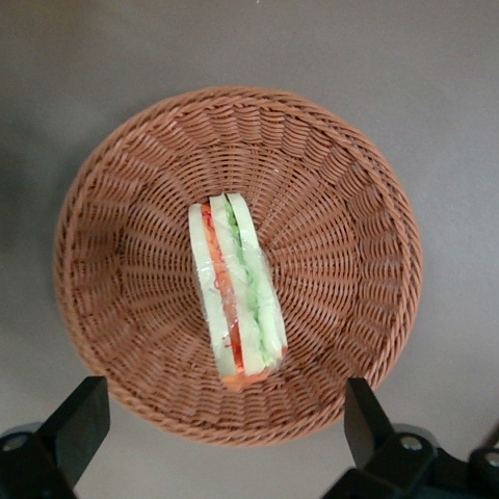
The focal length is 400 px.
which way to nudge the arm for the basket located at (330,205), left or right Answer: right
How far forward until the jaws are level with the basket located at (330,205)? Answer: 19.5 cm
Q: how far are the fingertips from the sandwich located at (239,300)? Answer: 11.4 cm
